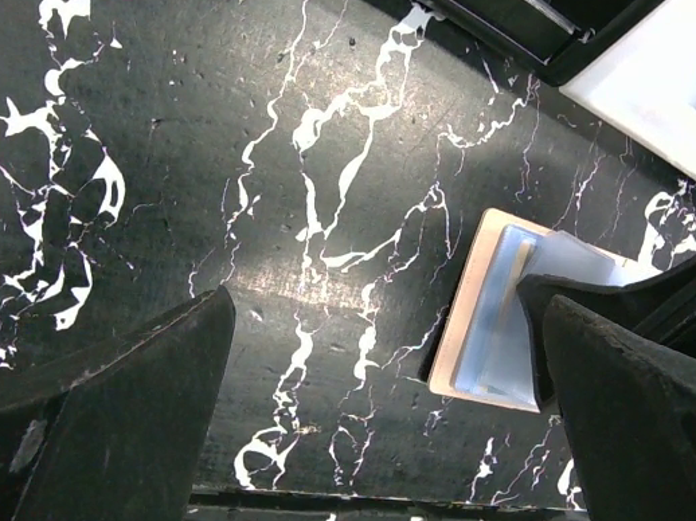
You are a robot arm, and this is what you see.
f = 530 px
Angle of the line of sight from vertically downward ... 20°
